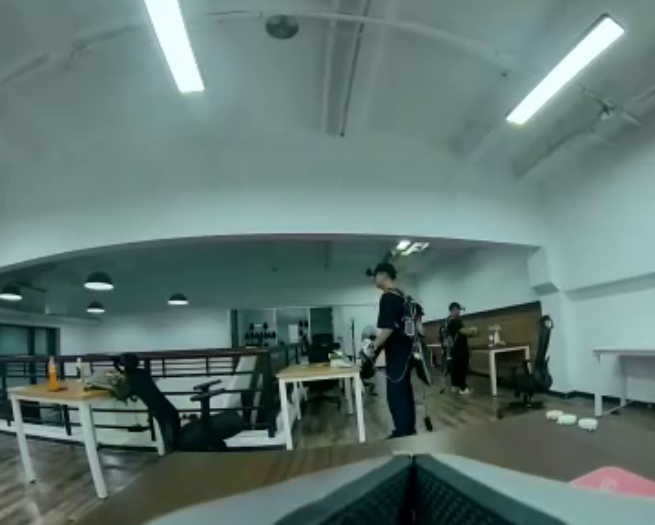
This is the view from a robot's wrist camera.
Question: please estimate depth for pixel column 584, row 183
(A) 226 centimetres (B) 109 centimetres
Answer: (A)

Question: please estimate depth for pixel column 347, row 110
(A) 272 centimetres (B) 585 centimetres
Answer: (A)

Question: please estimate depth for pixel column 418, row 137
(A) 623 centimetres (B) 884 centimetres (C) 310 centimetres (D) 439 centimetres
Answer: (C)

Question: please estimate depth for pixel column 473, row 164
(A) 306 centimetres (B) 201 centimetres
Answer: (A)

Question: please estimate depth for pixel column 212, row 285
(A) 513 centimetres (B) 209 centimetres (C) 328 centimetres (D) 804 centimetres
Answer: (A)

